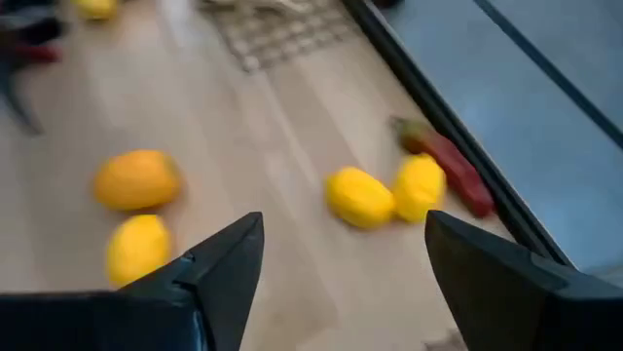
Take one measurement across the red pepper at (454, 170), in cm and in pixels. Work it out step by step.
True size ~ 13.5 cm
Edges: (399, 118), (494, 209)
Size in the image = sqrt((494 - 399)**2 + (209 - 118)**2) = 132 px
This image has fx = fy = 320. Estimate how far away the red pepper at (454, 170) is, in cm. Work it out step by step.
Depth = focal length * true size / size in the image = 320 * 13.5 / 132 = 32.7 cm
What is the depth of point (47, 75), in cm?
38.0
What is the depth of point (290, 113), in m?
0.37
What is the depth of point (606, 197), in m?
1.28
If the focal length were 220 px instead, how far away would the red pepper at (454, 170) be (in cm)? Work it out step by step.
Depth = focal length * true size / size in the image = 220 * 13.5 / 132 = 22.5 cm
